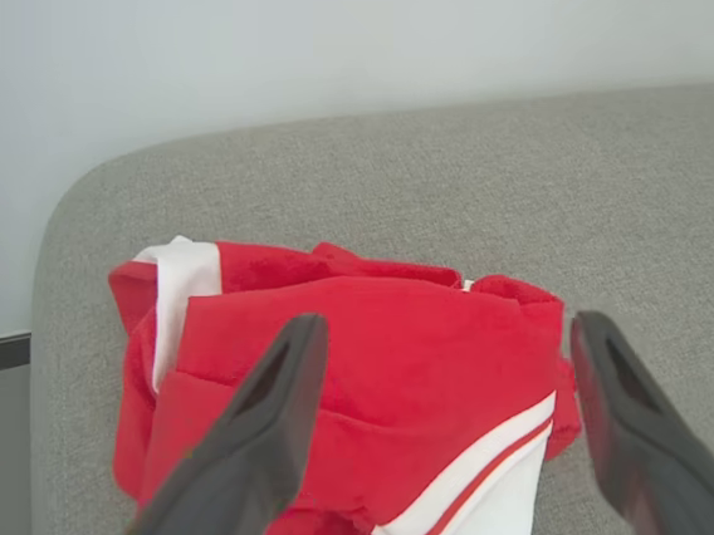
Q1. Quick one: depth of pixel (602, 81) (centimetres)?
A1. 55.7

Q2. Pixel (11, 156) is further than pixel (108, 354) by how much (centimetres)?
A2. 21.3

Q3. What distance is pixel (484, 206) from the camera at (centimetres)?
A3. 39.7

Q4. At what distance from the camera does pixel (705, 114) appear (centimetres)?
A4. 46.6

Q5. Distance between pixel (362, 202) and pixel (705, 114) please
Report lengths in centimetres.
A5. 29.7

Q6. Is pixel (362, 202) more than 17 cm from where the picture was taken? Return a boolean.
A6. True

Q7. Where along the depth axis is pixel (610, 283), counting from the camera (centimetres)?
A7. 35.3

